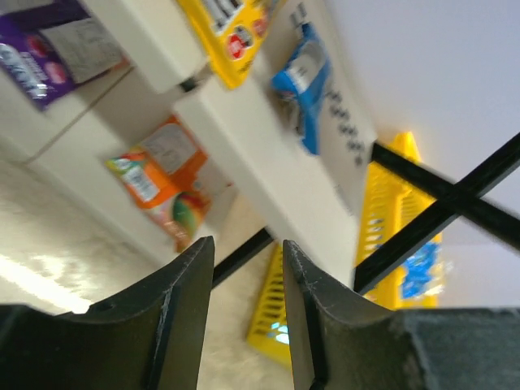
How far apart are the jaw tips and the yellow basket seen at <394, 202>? 0.395 m
